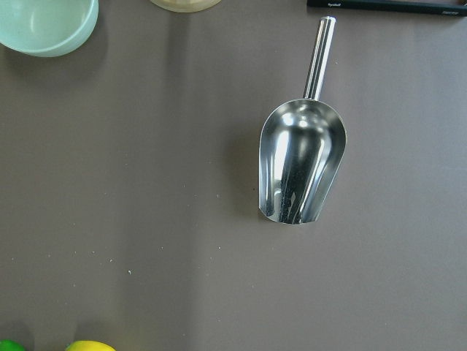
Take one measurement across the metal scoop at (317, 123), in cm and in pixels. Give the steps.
Real size ≈ 8.2 cm
Opposite edges: (275, 110), (345, 132)
Apparent size = sqrt((345 - 275)^2 + (132 - 110)^2) = 73 px
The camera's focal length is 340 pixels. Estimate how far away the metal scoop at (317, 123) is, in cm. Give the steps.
Depth = focal length * real size / apparent size = 340 * 8.2 / 73 = 38.2 cm
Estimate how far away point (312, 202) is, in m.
0.391
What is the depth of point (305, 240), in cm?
41.1
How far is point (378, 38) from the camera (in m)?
0.427
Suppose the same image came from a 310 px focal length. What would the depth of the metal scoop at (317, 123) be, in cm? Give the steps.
Depth = focal length * real size / apparent size = 310 * 8.2 / 73 = 34.8 cm
